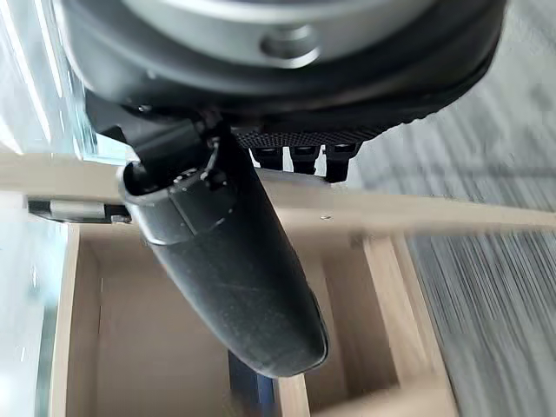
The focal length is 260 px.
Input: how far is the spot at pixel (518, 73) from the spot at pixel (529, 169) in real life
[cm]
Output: 21.4 centimetres
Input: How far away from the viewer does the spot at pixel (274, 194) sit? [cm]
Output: 13.1 centimetres
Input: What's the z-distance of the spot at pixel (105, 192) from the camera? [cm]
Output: 10.3 centimetres
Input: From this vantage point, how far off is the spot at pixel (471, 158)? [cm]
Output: 64.9 centimetres
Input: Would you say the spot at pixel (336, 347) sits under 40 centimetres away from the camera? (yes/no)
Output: No
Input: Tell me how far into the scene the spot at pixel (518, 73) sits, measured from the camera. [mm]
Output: 563 millimetres
